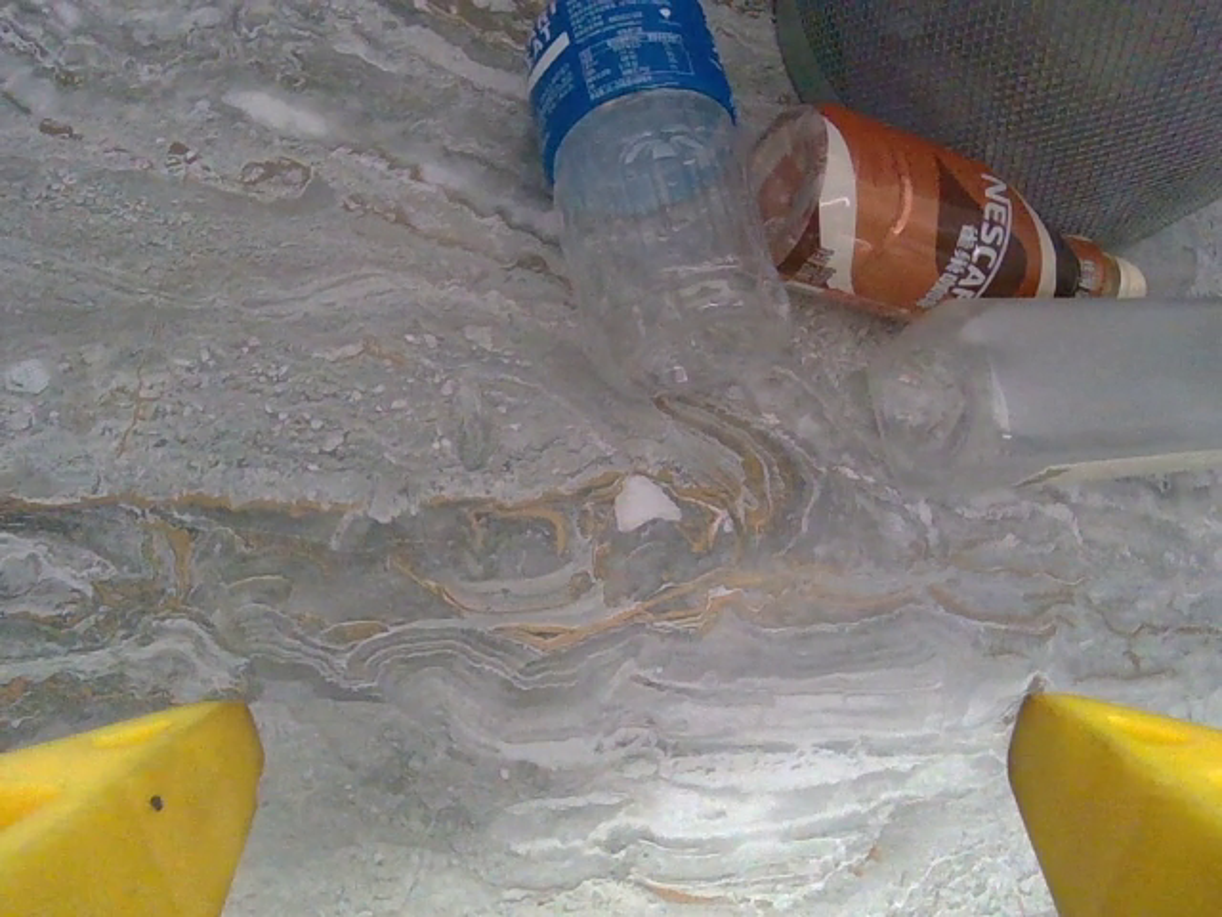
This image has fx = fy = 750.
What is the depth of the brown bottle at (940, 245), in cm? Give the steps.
Actual size ≈ 5.0 cm
Edges: (919, 310), (969, 159)
Apparent size = √((969 - 919)² + (310 - 159)²) = 159 px
Distance = focal length × actual size / apparent size = 750 × 5.0 / 159 = 23.6 cm
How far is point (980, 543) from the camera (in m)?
0.27
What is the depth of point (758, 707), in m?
0.23
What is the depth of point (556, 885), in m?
0.20
